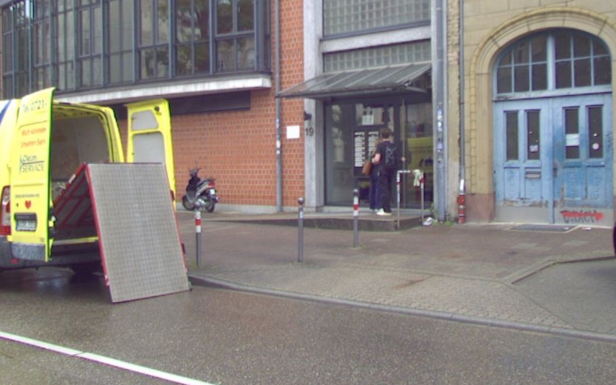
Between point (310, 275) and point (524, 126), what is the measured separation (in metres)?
6.51

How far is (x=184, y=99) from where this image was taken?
64.9 feet

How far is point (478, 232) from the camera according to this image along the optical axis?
13440 mm

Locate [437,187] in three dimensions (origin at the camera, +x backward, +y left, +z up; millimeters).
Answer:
(-17715, -3132, 125)

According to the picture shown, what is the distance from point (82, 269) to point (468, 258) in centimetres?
575

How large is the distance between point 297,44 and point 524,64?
18.0 ft

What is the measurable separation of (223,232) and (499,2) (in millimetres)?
7025

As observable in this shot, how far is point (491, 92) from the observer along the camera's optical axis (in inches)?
569

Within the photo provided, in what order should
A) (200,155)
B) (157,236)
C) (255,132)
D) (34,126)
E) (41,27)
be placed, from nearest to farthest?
(34,126), (157,236), (255,132), (200,155), (41,27)

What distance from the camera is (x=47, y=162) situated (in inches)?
324

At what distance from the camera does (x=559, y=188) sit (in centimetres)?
1391

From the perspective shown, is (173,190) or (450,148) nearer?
(173,190)

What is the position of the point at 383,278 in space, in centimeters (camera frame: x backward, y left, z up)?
(-948, -97, -109)

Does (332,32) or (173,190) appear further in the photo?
(332,32)

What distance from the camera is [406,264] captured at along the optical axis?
10.4 meters

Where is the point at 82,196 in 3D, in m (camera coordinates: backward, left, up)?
(-9.01, 2.87, -0.04)

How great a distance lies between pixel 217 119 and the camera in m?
18.9

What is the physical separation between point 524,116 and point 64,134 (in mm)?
8673

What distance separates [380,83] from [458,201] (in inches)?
110

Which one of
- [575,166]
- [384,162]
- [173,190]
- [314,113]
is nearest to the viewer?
[173,190]

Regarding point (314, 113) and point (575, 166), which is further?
point (314, 113)

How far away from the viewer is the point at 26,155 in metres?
8.47

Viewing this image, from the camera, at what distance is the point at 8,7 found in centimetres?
2413
